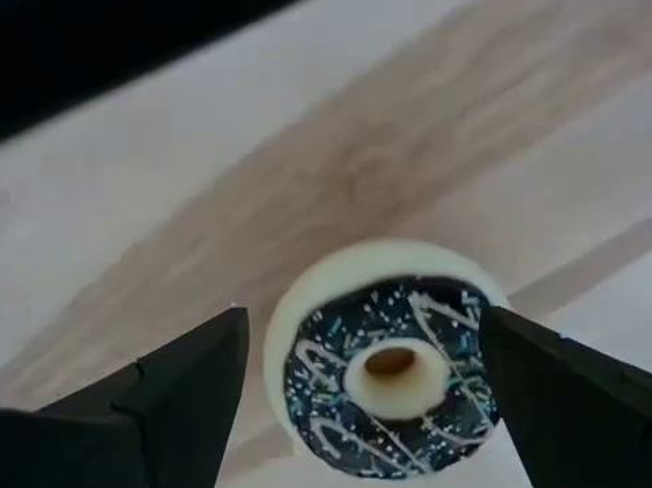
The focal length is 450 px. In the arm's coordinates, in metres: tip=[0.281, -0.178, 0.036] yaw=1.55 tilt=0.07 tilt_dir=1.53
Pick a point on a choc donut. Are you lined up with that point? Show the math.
Choc donut: pixel (389, 360)
Going straight down, the gripper lands at: (360, 300)
Gap right in the picture ≈ 0.011 m
Gap up in the picture ≈ -0.026 m
Picture right, in the arm's axes = (cos(yaw), sin(yaw)) = (cos(1.55), sin(1.55)) = (0.021, 1.000)
Picture up, in the arm's axes = (-sin(yaw), cos(yaw)) = (-1.000, 0.021)
Move = gap right × picture right + gap up × picture up = 0.011 × (0.021, 1.000) + (-0.026) × (-1.000, 0.021) = (0.026, 0.010) m
Target = tip + move = (0.281, -0.178) + (0.026, 0.010) = (0.307, -0.168) m
Length of the move = √(0.026² + 0.010²) = 0.028 m
Lined up (within 0.02 m)? 0.028 ≥ 0.02, so no
